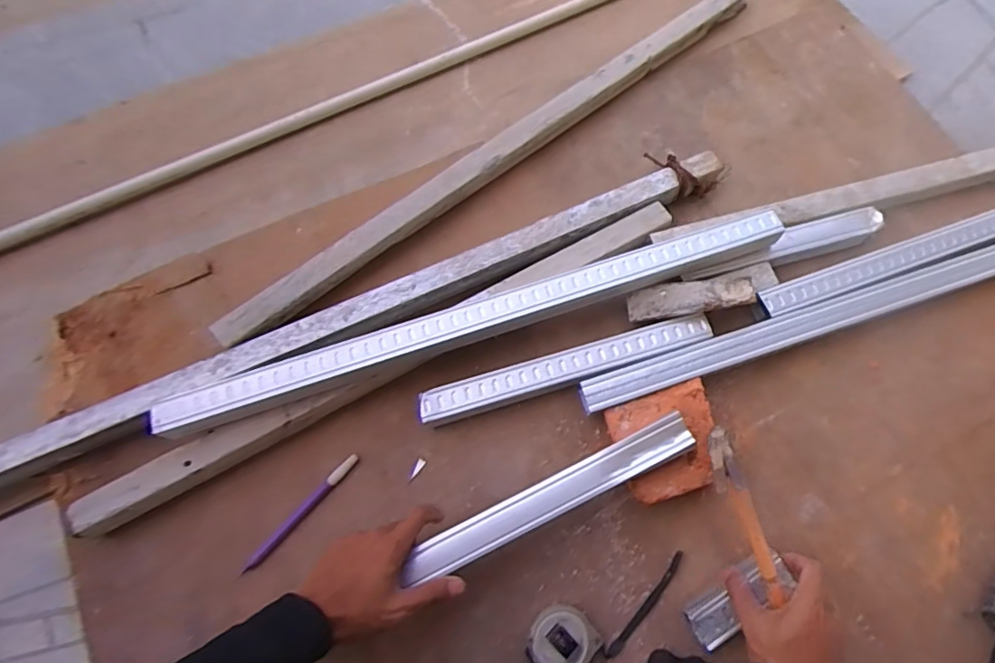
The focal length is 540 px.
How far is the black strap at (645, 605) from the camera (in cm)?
56.0
